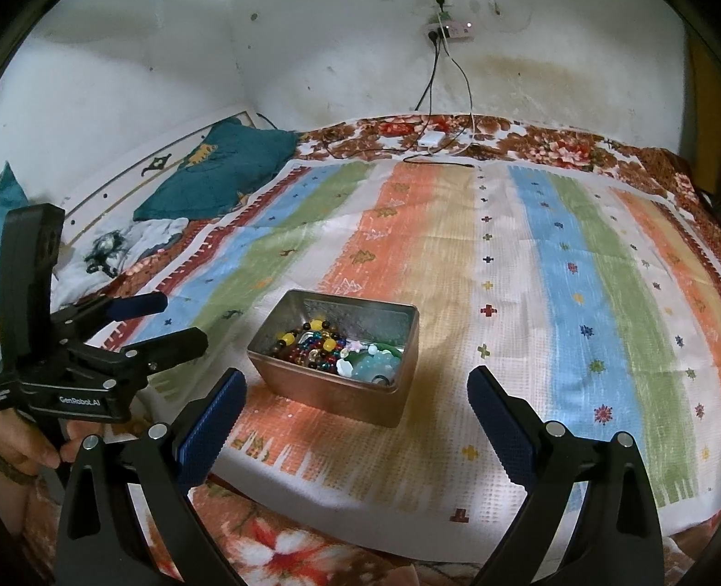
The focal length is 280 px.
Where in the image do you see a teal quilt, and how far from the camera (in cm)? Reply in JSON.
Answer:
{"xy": [220, 174], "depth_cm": 73.3}

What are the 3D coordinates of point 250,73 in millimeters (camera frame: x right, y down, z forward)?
(-535, -1072, 991)

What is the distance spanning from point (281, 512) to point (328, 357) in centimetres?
16.6

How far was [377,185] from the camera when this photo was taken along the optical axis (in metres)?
0.645

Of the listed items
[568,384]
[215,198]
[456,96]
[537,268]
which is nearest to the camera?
[568,384]

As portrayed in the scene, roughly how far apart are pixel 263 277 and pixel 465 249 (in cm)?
32.2

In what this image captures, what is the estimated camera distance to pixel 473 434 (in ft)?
0.677

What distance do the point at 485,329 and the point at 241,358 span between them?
11.21 inches

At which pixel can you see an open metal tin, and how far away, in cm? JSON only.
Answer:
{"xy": [405, 362], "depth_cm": 21.8}

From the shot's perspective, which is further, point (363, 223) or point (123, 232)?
point (123, 232)

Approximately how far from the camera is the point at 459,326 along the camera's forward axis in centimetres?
30.6

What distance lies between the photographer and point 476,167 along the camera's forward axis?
2.187ft

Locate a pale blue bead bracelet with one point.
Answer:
(378,365)

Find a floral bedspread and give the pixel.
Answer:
(280, 547)

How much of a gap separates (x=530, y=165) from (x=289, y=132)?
0.913 metres

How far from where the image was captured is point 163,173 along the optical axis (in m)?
0.779

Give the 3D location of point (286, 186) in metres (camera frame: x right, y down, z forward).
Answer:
(-0.215, -0.312, 0.768)

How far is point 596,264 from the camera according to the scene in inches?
13.17

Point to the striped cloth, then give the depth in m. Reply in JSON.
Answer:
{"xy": [568, 280], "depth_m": 0.324}

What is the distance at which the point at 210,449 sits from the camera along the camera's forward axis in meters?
0.072

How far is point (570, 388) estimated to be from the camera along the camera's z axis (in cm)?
21.5

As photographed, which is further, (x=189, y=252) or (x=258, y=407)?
(x=189, y=252)
